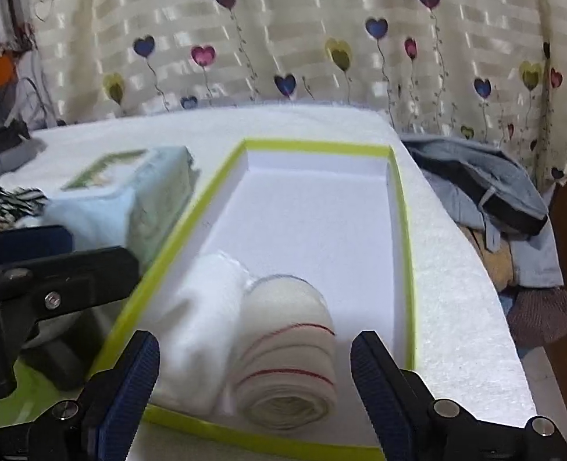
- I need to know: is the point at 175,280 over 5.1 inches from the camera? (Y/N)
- Y
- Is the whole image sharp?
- No, it is somewhat soft, and the items at the left edge are especially blurry.
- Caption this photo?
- Robot gripper over a green-rimmed white box
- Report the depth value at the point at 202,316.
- 7.7 inches
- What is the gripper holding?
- Nothing; its fingers are open
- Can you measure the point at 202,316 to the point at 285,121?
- 14.6 inches
